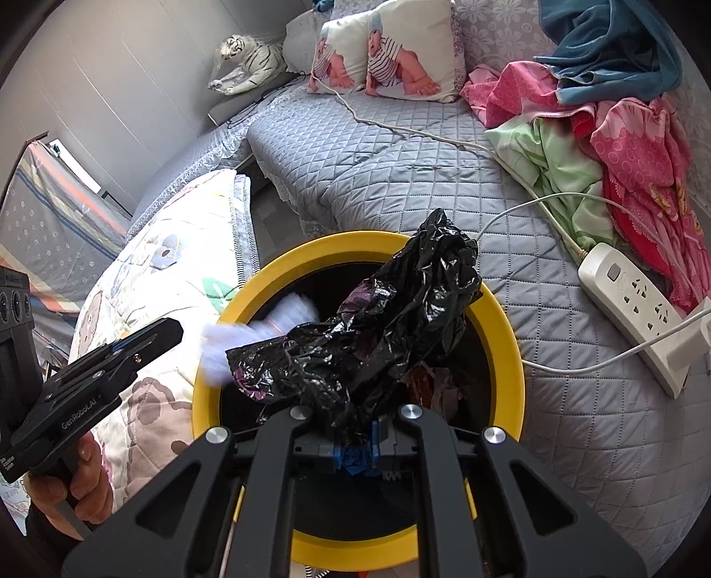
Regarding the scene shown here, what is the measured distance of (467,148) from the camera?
1.350ft

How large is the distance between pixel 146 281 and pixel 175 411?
0.21 metres

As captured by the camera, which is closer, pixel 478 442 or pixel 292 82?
pixel 478 442

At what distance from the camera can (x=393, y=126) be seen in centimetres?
54.8

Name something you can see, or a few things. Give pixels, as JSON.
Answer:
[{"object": "crumpled black plastic bag", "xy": [391, 320]}]

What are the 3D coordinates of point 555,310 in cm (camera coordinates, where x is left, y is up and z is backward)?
(-20.3, -2.2, -22.3)

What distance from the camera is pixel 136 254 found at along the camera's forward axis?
0.41 metres

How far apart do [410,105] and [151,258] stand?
2.272 feet

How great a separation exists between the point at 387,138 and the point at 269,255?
2.724ft

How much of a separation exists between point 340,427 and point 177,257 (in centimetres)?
35.5

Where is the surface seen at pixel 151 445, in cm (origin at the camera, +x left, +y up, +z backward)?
(18.7, -14.4, -16.7)

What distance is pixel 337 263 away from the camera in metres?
0.25

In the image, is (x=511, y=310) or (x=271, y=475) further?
(x=511, y=310)

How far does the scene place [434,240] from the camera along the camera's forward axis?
0.09m

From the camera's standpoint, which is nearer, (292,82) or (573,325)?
(573,325)

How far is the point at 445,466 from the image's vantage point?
0.161 ft

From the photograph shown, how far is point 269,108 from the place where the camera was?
1096mm

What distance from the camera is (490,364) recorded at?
15.3 cm
